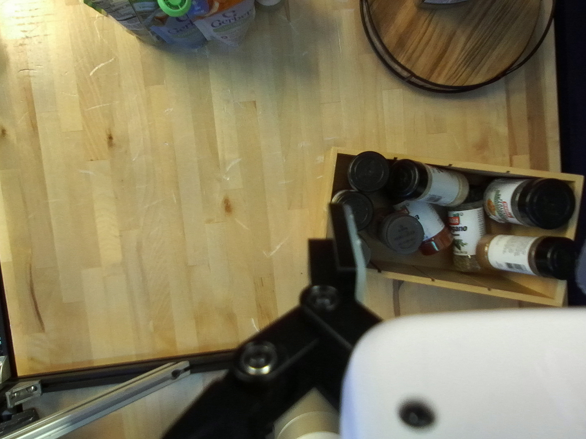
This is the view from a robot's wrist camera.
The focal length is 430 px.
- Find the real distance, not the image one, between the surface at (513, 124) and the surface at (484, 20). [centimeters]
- 14 centimetres
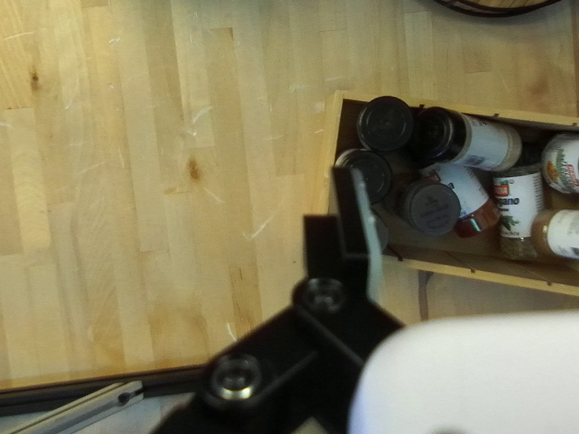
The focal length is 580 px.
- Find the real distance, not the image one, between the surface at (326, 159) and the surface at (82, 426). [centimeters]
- 33 centimetres
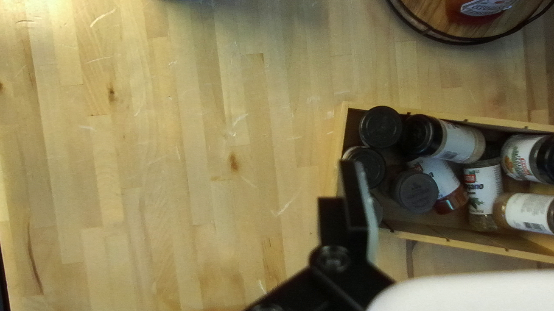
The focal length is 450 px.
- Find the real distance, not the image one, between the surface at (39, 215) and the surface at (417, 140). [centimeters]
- 47 centimetres
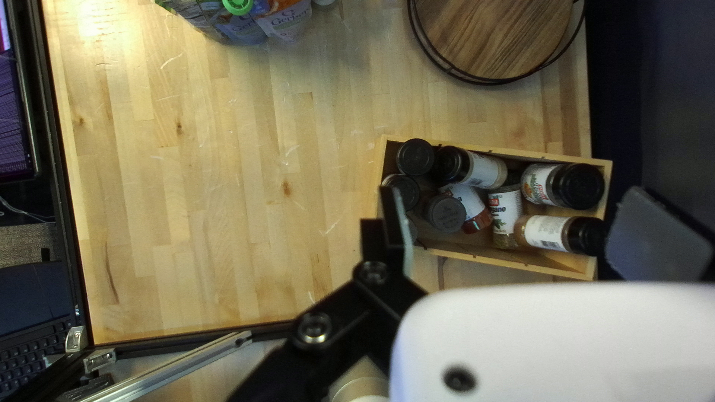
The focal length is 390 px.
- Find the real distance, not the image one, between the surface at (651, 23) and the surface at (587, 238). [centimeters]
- 46 centimetres
